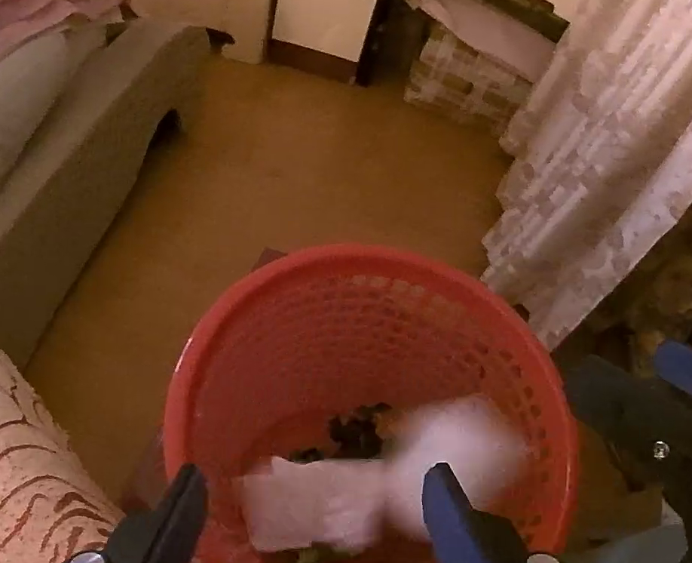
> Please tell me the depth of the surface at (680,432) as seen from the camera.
Looks like 8.4 cm.
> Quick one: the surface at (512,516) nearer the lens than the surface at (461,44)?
yes
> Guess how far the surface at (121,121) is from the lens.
Depth: 75.7 cm.
